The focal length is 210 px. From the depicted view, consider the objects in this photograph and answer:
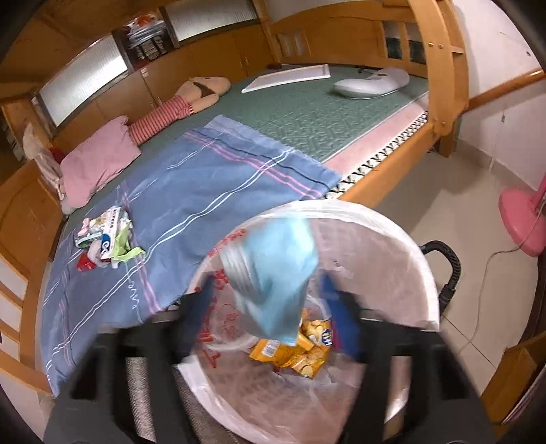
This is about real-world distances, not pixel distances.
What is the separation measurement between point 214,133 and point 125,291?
22.34 inches

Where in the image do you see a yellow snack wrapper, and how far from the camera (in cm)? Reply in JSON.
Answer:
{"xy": [300, 352], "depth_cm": 27.6}

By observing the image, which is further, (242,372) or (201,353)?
(242,372)

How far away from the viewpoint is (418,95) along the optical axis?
531 mm

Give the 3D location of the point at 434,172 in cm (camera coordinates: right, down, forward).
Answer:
(76.6, -22.7, 74.9)

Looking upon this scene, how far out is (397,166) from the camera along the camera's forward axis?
0.434m

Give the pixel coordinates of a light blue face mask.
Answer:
(276, 266)

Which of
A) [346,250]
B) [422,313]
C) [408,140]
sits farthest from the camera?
[408,140]

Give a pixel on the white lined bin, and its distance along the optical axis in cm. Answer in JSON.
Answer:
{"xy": [423, 273], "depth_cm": 15.2}

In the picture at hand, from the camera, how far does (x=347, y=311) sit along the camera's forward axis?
8.0cm

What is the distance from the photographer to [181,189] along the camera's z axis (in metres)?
0.483

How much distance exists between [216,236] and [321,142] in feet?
1.031

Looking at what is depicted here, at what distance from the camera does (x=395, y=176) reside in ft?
1.480

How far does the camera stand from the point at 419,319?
14.0 centimetres

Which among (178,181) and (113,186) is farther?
(113,186)

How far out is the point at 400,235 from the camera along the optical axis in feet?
0.610

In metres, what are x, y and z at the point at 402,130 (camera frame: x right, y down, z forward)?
(0.345, -0.238, 0.436)

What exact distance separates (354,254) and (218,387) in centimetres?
24.9

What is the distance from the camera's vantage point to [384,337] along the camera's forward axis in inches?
2.36

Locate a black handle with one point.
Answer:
[455, 267]

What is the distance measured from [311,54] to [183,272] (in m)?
1.580
